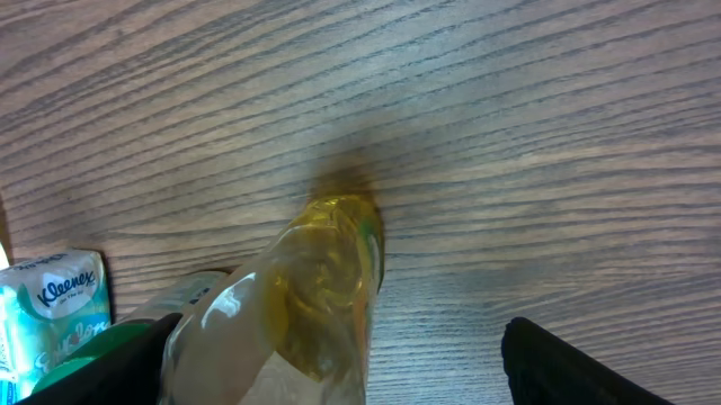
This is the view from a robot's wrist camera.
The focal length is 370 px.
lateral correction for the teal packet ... Left
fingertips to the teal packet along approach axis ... 71mm
